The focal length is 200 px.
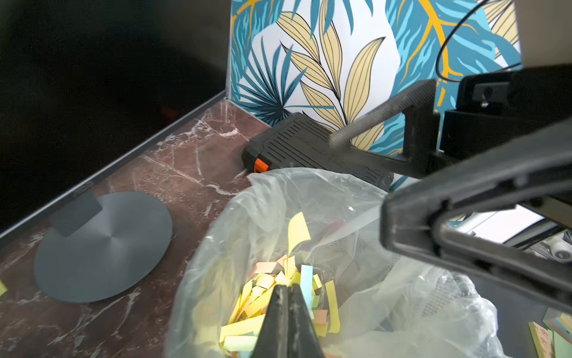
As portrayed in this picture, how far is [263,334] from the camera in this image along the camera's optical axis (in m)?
0.06

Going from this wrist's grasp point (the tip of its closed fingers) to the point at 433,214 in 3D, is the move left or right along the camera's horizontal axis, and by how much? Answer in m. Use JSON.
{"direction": "right", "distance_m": 0.041}

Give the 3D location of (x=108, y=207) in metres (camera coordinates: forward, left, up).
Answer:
(0.396, 0.351, -0.054)

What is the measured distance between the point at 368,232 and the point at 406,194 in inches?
8.24

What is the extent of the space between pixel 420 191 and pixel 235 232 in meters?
0.15

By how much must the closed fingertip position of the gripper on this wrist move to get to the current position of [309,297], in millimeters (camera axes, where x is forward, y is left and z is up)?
(232, -39, -132)

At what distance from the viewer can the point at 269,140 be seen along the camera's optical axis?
1.787 feet

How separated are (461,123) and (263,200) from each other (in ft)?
0.51

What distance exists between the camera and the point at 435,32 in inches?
16.24

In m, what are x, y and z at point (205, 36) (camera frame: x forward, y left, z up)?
(0.318, 0.128, 0.211)

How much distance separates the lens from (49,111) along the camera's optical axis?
184 millimetres

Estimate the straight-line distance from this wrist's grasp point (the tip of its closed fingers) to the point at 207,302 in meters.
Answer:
0.09

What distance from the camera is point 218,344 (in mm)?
232

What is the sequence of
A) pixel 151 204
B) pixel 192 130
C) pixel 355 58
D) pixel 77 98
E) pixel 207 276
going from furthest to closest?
pixel 192 130, pixel 355 58, pixel 151 204, pixel 77 98, pixel 207 276

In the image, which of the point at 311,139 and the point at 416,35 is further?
the point at 311,139

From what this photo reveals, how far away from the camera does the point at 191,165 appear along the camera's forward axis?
52.9 centimetres

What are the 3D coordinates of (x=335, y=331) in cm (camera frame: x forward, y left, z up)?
(28.2, -7.1, -20.2)

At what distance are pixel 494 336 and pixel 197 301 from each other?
21.9cm

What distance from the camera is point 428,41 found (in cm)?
42.6

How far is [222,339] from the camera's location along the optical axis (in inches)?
9.88

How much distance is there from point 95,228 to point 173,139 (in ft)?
0.92

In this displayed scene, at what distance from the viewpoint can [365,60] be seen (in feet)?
1.67

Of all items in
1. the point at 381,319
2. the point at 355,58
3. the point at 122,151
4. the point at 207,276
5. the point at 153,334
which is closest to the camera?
the point at 207,276

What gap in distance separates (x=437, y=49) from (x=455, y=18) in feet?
0.17

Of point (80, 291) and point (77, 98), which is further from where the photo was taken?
point (80, 291)

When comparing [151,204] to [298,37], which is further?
[298,37]

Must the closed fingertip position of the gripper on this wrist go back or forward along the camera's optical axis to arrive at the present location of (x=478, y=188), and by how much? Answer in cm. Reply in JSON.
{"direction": "back", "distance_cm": 4.4}
